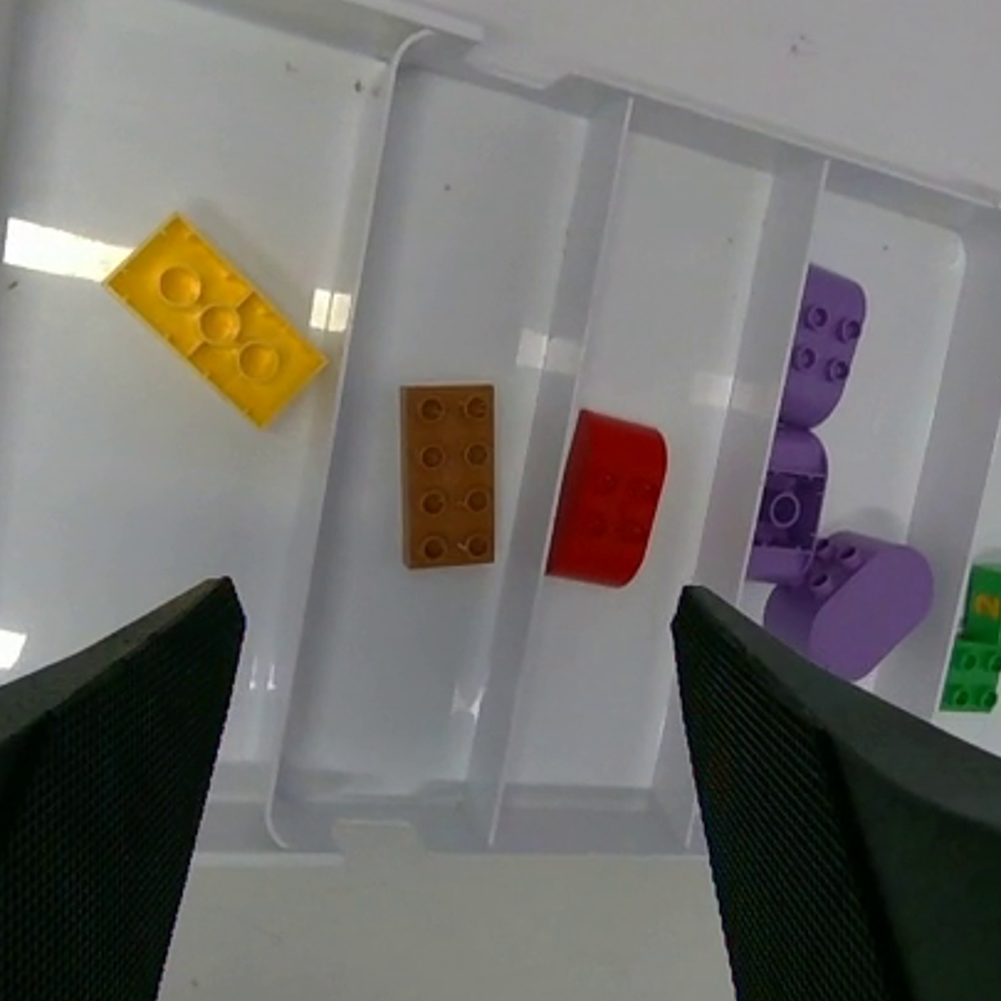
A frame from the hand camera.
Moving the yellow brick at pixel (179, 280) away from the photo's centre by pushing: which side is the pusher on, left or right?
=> Right.
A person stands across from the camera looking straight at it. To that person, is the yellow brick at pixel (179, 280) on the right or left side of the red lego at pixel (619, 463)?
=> Right.
